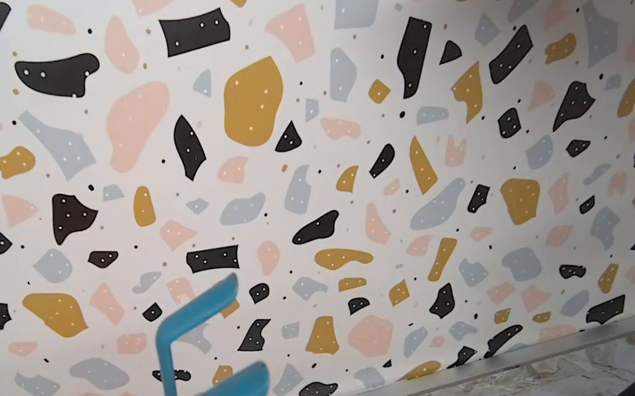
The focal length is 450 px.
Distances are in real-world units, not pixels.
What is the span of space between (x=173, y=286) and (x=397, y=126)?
0.831 feet

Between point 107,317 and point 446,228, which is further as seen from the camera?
point 446,228

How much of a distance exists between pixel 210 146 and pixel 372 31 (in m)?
0.161

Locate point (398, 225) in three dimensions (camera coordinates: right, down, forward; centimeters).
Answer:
(7.8, 3.1, 50.2)

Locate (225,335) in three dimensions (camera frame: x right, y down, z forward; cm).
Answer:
(-9.6, 13.7, 45.5)

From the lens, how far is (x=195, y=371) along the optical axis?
45.1 cm

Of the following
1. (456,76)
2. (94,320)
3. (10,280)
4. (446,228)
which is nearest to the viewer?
(10,280)

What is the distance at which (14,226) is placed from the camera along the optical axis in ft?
1.100

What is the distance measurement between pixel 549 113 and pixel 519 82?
52 millimetres

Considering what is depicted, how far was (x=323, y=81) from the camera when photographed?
1.387 ft

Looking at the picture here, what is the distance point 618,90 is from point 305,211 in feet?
1.083

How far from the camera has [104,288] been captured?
0.385 metres

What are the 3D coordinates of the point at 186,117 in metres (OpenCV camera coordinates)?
(-0.111, -0.062, 0.378)

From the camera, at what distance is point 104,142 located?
1.160 feet

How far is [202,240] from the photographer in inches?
16.32

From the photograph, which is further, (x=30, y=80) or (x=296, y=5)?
(x=296, y=5)

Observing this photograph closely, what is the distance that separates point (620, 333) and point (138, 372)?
23.75 inches

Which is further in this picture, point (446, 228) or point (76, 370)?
point (446, 228)

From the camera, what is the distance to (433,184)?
1.650 ft

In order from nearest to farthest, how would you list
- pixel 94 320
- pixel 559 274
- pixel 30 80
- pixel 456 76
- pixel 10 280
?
pixel 30 80 < pixel 10 280 < pixel 94 320 < pixel 456 76 < pixel 559 274

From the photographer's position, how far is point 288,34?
39.8 centimetres

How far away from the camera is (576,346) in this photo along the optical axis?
2.051 ft

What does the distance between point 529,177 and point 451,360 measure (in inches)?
8.62
